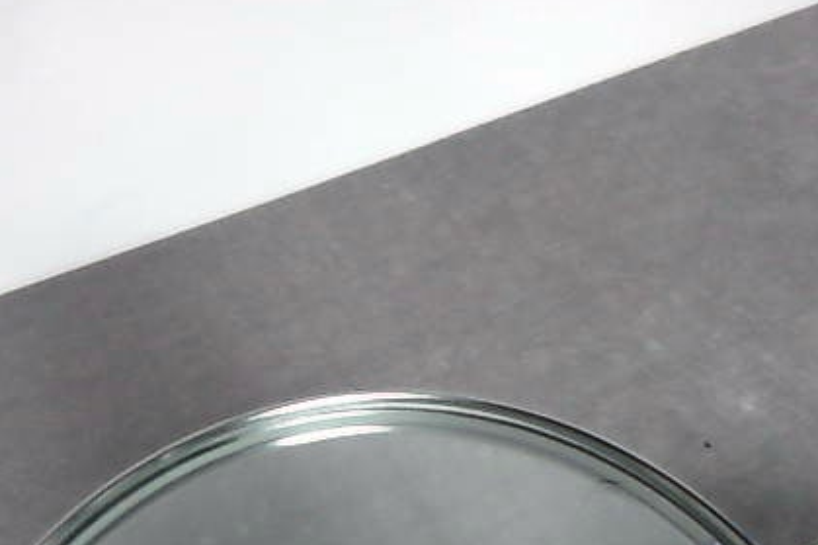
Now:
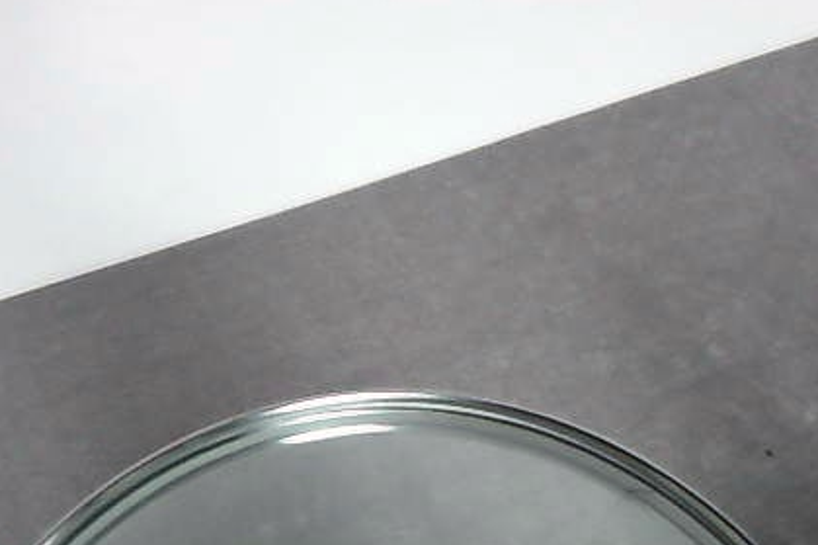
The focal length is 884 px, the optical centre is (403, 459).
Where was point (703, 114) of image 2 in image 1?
[639, 108]
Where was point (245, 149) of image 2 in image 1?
[174, 158]
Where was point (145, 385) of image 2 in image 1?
[80, 400]
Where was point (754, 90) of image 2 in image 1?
[689, 83]
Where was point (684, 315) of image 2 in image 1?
[622, 310]
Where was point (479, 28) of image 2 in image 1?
[406, 29]
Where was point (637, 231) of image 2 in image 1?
[574, 227]
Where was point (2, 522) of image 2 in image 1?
out of view
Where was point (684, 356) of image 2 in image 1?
[622, 351]
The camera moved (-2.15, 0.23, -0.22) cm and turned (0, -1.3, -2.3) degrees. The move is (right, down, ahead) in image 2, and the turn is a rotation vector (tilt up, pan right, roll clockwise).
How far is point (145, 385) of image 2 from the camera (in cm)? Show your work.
Match in image 1: (80, 400)
Lens distortion: small
Without the rotation = (80, 400) rotated by (0, 1.3, 2.3) degrees = (105, 388)
Disparity in x = 105 − 145 = -40 px
Pixels from centre = 105 − 403 = -298 px
Depth = (focal length × move right − pixels from centre × move ahead) / disparity = (884 × (-2.15) − (-298) × (-0.22)) / (-40) = (-1900.6 − 65.56) / (-40) = -1966.16 / (-40) = 49.2 cm
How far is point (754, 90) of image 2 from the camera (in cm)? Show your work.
Match in image 1: (689, 83)
Lens distortion: small
Without the rotation = (689, 83) rotated by (0, 1.3, 2.3) degrees = (726, 92)
Disparity in x = 726 − 754 = -28 px
Pixels from centre = 726 − 403 = 323 px
Depth = (focal length × move right − pixels from centre × move ahead) / disparity = (884 × (-2.15) − 323 × (-0.22)) / (-28) = (-1900.6 − (-71.06)) / (-28) = -1829.54 / (-28) = 65.3 cm
